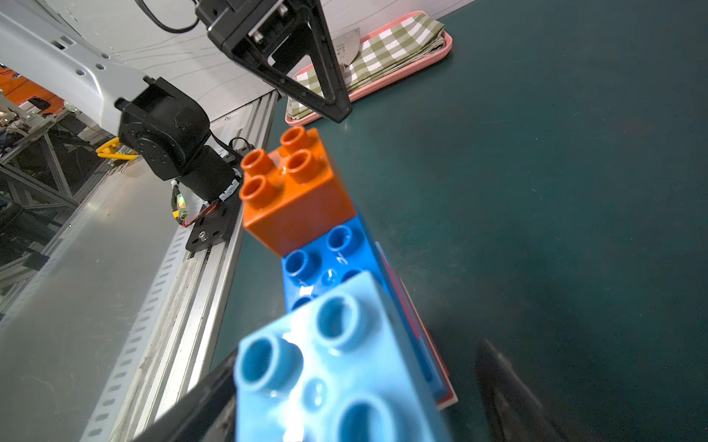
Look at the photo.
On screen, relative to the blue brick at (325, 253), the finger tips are lower.
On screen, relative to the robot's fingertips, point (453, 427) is lower.
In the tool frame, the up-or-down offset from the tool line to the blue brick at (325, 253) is 4.1 cm up.
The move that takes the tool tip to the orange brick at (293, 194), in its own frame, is 2.0 cm left, 5.9 cm up and 1.0 cm forward.
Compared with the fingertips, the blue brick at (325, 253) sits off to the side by 1.1 cm left.
